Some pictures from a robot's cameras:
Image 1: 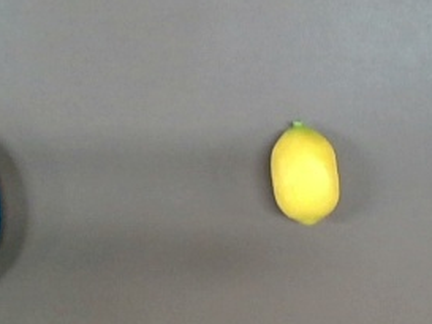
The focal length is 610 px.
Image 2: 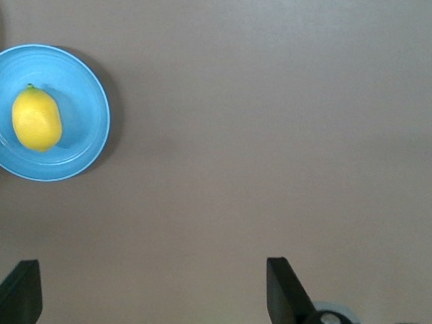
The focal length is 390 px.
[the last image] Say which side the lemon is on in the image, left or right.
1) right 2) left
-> 2
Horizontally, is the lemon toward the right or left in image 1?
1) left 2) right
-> 2
